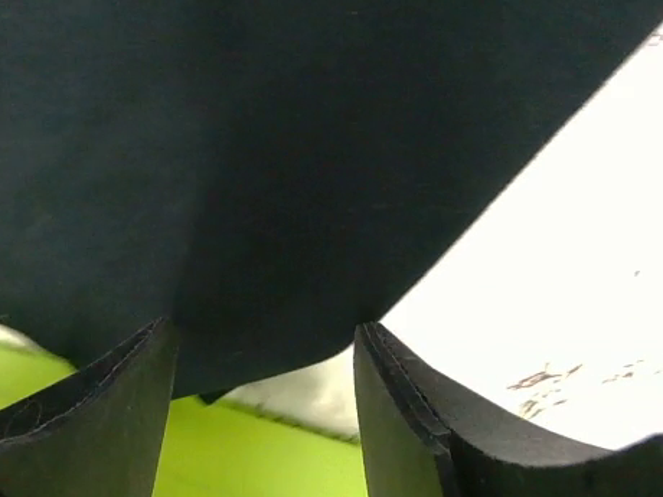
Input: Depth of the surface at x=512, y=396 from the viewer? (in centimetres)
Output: 18.7
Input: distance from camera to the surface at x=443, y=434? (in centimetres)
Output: 7.7
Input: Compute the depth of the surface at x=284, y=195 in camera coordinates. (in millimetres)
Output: 141
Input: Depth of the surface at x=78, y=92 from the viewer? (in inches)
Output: 5.2
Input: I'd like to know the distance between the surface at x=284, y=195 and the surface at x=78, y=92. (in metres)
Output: 0.055
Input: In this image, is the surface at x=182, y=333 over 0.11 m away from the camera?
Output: Yes.
